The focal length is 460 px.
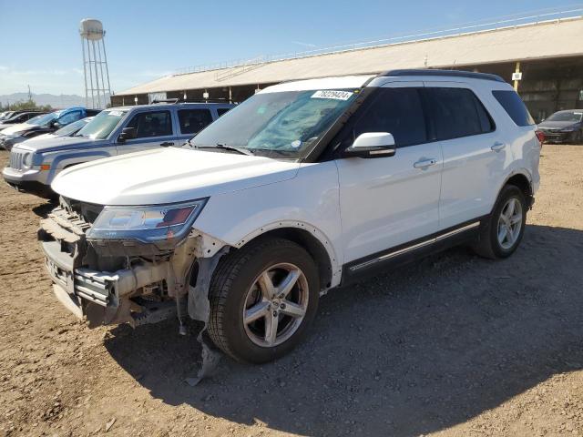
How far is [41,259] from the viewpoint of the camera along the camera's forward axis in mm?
5590

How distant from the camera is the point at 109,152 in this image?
835cm

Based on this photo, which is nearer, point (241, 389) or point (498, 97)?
point (241, 389)

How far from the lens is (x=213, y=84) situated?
144ft

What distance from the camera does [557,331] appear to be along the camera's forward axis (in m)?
3.62

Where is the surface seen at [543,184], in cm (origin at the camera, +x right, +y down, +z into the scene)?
(537, -73, 981)

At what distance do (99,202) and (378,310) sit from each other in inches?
96.0

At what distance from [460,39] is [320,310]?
1361 inches

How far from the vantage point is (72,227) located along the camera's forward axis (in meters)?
3.07

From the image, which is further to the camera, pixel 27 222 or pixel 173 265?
pixel 27 222

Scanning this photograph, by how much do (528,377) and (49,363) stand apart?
330 centimetres

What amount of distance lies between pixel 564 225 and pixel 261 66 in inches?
1734

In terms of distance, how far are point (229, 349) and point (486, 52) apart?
29943 millimetres

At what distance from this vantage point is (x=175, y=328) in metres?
3.75

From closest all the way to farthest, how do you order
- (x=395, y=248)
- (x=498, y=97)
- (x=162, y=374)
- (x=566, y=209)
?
(x=162, y=374), (x=395, y=248), (x=498, y=97), (x=566, y=209)

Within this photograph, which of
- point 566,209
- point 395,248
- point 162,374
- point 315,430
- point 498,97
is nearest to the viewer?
point 315,430

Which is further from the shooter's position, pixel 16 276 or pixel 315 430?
pixel 16 276

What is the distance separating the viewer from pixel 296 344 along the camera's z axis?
3.35 metres

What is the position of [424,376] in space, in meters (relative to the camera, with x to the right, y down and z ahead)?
(0.88, 1.05, 3.05)

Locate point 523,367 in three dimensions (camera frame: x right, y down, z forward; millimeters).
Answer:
(1583, 1017, 3145)

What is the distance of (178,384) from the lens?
3031 mm

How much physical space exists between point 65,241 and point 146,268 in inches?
30.1

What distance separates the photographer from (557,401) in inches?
110
